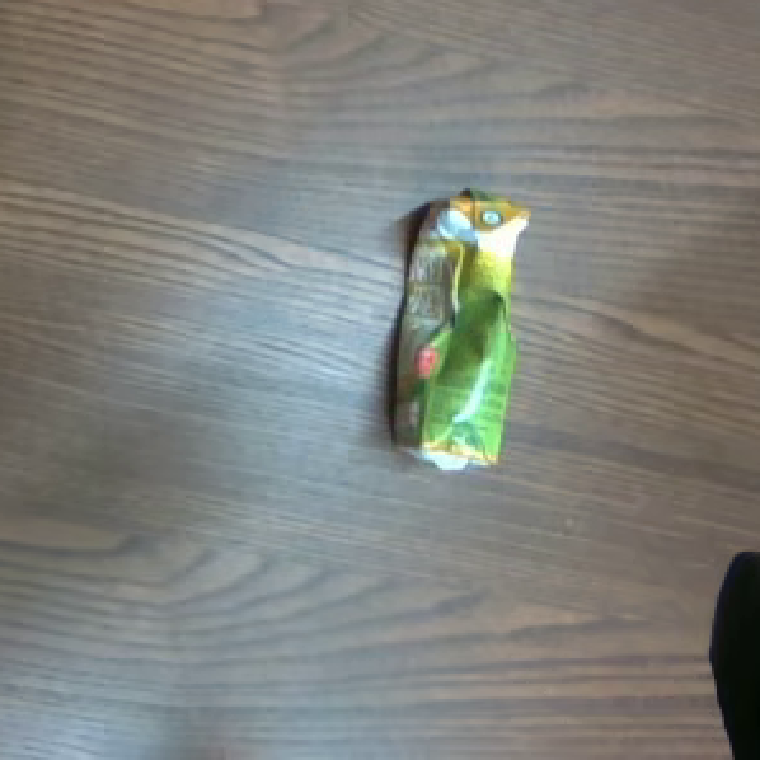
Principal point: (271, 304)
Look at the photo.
camera frame is x right, y down, z forward. where is the green snack packet, in millimeters? -> [87, 19, 393]
